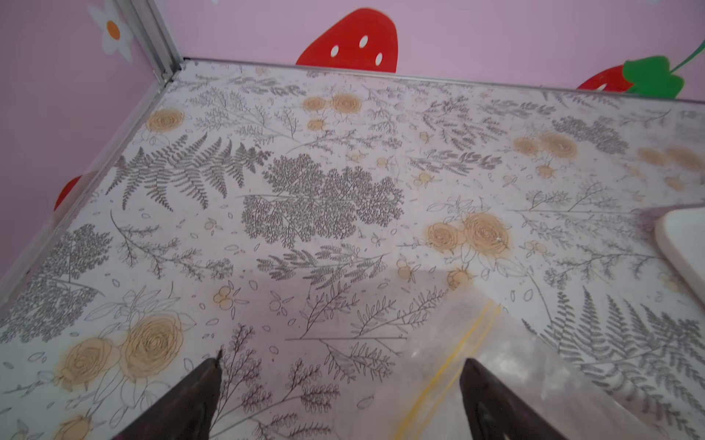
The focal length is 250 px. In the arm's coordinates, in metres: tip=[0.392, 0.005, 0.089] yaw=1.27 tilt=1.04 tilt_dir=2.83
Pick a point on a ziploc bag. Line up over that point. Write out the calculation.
Ziploc bag: pixel (417, 408)
Spot straight below the gripper: (341, 380)
Gap right in the image ≈ 0.049 m
Gap up in the image ≈ -0.015 m
Image right, in the arm's axes = (cos(yaw), sin(yaw)) = (cos(1.27), sin(1.27)) = (0.296, 0.955)
Image up, in the arm's axes = (-sin(yaw), cos(yaw)) = (-0.955, 0.296)
Move = gap right × image right + gap up × image up = 0.049 × (0.296, 0.955) + (-0.015) × (-0.955, 0.296) = (0.029, 0.042) m
Target = tip + move = (0.392, 0.005) + (0.029, 0.042) = (0.421, 0.047) m
Length of the move = √(0.029² + 0.042²) = 0.051 m
Already lined up (within 0.02 m)? 0.051 ≥ 0.02, so no
